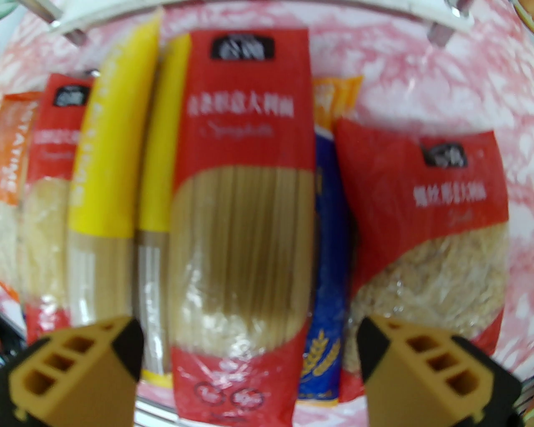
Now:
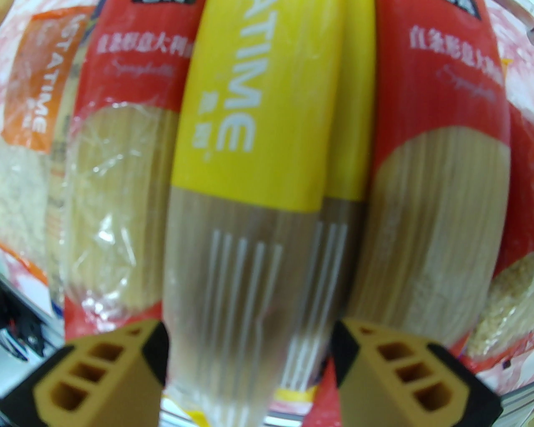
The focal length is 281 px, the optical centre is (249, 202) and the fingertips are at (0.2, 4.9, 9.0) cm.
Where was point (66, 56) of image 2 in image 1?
[25, 137]
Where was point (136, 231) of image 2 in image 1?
[58, 256]
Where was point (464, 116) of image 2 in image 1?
[226, 157]
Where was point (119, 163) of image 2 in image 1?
[47, 214]
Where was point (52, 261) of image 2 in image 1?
[20, 281]
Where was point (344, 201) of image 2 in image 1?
[149, 231]
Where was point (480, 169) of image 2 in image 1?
[245, 196]
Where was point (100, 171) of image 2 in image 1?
[39, 219]
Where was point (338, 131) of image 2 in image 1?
[145, 186]
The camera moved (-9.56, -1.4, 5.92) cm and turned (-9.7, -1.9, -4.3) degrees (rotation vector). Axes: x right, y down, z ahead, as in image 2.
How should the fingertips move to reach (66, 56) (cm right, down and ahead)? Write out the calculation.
In image 1: (25, 137)
Lens distortion: too large to triangulate
Depth by eye ≈ 16.1 cm
Right of the camera ≈ -14.9 cm
Down from the camera ≈ -11.8 cm
From the fingertips = (right, down, depth) − fingertips = (-14.9, -11.8, 16.1) − (0.2, 4.9, 9.0) = (-15.1, -16.7, 7.1) cm
Between the fingers? no
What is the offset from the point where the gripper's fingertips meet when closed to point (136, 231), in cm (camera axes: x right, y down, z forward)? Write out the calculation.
In image 1: (58, 256)
Lens distortion: too large to triangulate
Depth by eye ≈ 13.4 cm
Right of the camera ≈ -5.8 cm
Down from the camera ≈ 1.5 cm
From the fingertips = (right, down, depth) − fingertips = (-5.8, 1.5, 13.4) − (0.2, 4.9, 9.0) = (-6.0, -3.4, 4.4) cm
Between the fingers? no
